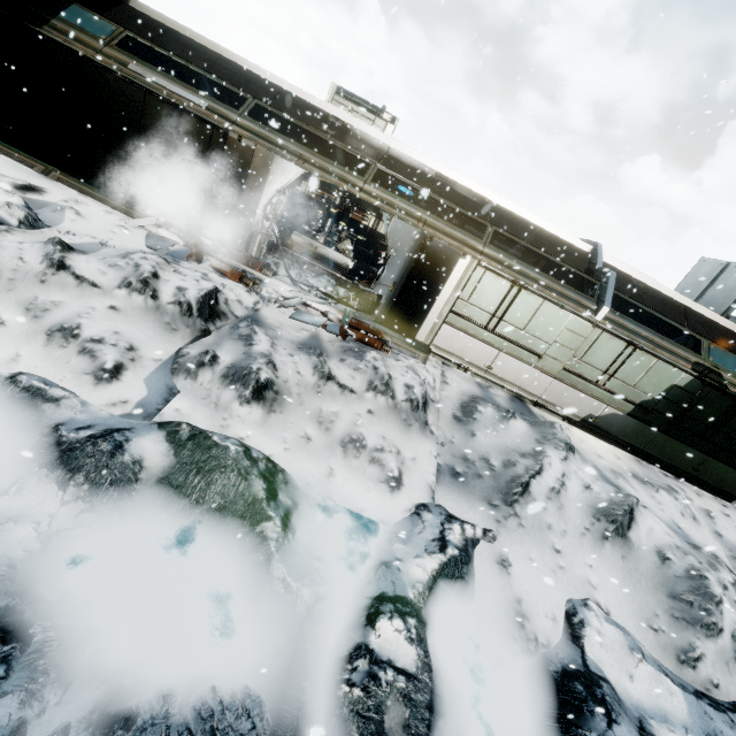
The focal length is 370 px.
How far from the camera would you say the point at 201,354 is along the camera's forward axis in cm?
632

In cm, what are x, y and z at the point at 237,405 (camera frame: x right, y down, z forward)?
(-221, 63, 622)

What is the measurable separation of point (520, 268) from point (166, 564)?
10.0 meters

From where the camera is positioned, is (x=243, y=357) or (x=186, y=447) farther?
(x=243, y=357)

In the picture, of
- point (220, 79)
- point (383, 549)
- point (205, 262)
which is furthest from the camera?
point (220, 79)

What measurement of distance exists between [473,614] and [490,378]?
22.0 feet

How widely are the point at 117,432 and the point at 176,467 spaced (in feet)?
2.92

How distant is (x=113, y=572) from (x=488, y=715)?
15.2 ft

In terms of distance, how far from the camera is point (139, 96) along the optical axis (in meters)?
8.97

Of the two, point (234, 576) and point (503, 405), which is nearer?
point (234, 576)

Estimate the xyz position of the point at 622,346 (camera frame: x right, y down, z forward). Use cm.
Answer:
(693, -58, 1001)

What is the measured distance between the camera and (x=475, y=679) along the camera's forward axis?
4.71 metres

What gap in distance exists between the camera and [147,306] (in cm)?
666

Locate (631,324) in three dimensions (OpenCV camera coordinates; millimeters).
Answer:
(7402, -1209, 10320)

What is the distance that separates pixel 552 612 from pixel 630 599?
1.95 meters

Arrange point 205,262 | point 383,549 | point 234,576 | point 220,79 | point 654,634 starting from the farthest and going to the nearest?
point 220,79
point 205,262
point 654,634
point 383,549
point 234,576

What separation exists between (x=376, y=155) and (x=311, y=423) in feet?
28.1

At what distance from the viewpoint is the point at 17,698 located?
110 inches

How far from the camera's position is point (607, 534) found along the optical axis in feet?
23.9

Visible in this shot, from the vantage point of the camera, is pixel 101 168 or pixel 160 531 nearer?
pixel 160 531

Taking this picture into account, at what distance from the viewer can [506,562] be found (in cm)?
614

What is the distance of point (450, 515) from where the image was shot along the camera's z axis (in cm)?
643

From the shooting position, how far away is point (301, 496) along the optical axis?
564 centimetres
